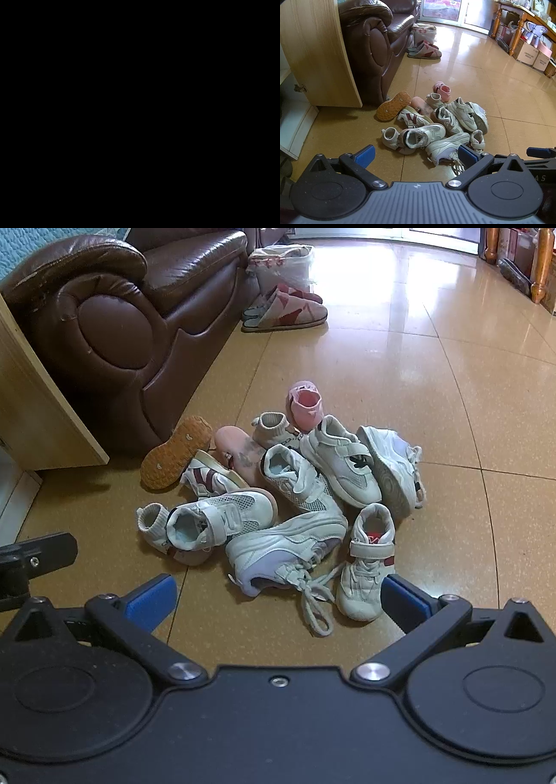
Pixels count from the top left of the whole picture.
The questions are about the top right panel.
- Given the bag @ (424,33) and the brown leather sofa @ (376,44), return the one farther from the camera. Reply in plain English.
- For the bag @ (424,33) versus the brown leather sofa @ (376,44), the deeper object is the bag.
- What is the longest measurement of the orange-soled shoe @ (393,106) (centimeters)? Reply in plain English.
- In real life, the orange-soled shoe @ (393,106) is about 16.2 centimeters long.
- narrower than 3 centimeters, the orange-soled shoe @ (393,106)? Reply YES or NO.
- NO
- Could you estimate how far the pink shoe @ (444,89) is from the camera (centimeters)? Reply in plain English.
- From where the picture was taken, the pink shoe @ (444,89) is about 61.9 centimeters away.
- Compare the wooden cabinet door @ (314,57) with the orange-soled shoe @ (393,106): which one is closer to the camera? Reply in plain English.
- In the comparison between the wooden cabinet door @ (314,57) and the orange-soled shoe @ (393,106), the closer to the camera is the wooden cabinet door.
